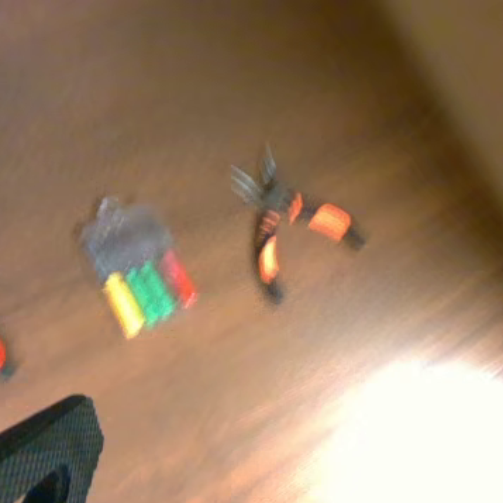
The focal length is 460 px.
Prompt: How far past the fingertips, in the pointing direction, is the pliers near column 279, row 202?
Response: 40.7 cm.

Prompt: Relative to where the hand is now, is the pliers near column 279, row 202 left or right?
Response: Left.

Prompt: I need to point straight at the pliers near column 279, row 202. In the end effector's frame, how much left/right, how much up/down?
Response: Left: 4.4 cm, down: 8.8 cm.

